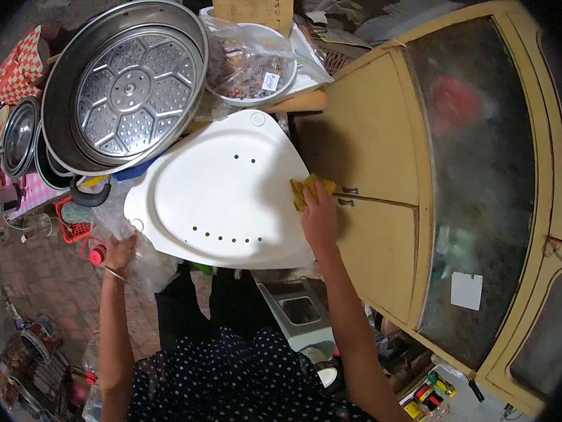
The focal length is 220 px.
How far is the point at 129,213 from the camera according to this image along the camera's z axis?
37.0cm

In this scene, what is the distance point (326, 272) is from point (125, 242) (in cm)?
40.2

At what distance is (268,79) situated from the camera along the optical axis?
400mm

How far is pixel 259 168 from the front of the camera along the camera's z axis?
48.3 cm

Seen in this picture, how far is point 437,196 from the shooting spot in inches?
16.90

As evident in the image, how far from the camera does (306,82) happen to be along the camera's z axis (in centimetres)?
46.3

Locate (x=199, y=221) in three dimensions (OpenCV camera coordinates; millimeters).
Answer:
(-181, 23, 458)

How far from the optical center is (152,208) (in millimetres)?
406

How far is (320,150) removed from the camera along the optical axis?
90.6cm

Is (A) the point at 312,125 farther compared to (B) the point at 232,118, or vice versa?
(A) the point at 312,125

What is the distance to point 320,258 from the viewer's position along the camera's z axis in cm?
40.7

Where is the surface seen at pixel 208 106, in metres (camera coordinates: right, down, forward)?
(-0.136, -0.202, 0.363)

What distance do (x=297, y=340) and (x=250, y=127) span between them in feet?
2.805

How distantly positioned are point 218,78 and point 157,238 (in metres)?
0.359

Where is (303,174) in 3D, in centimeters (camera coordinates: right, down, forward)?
(5.3, -8.5, 49.1)

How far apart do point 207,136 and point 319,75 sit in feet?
0.898

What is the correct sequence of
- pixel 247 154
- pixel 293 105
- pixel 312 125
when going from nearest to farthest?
pixel 247 154, pixel 293 105, pixel 312 125

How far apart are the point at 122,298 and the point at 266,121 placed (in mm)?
458

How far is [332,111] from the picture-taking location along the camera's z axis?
789mm

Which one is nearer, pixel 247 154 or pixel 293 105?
pixel 247 154

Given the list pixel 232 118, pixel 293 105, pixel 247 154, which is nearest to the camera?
pixel 232 118

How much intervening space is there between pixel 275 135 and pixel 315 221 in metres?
0.205
